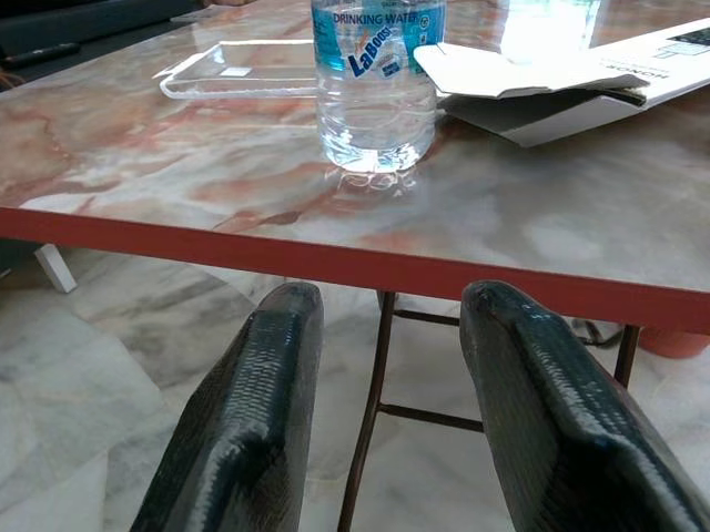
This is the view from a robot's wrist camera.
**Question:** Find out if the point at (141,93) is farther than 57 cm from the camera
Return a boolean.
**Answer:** False

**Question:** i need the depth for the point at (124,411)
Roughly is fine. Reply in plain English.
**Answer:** Its depth is about 101 cm.

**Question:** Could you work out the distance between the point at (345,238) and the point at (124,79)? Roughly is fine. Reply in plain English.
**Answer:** Roughly 32 cm.

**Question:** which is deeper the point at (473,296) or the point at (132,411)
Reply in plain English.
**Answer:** The more distant is the point at (132,411).

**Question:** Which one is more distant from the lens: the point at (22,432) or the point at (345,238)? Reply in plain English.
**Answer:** The point at (22,432) is the more distant one.

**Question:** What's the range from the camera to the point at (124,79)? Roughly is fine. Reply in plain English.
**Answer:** 38 cm or so.

